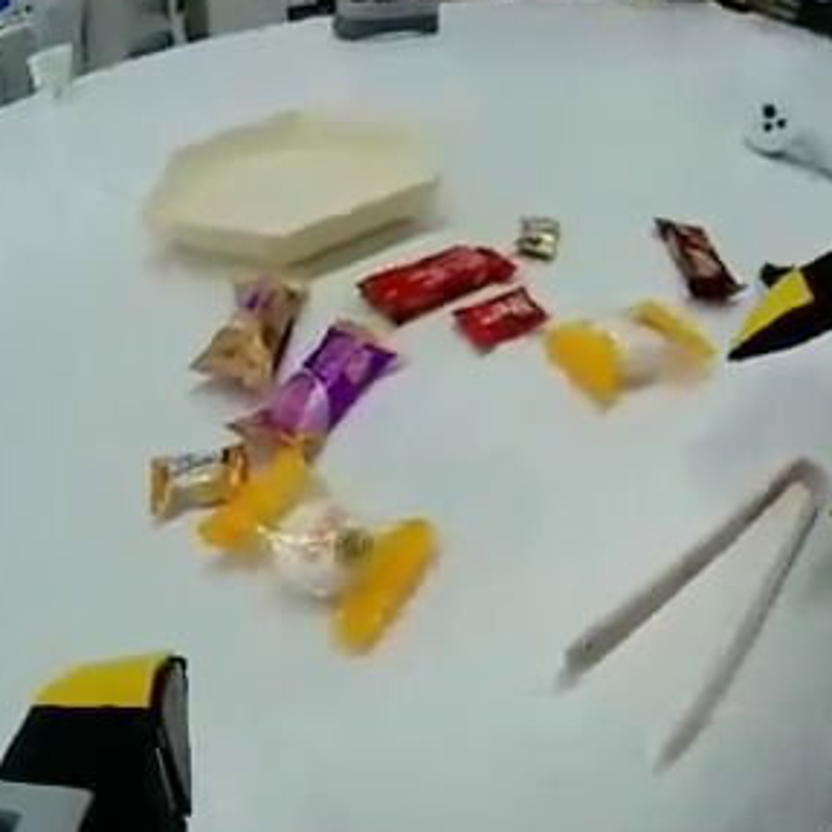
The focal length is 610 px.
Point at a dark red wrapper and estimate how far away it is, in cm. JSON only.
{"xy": [505, 317], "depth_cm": 30.5}
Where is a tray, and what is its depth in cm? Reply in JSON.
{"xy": [273, 192], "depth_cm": 40.6}
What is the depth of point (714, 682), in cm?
18.3
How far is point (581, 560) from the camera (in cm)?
21.8
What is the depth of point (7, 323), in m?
0.291
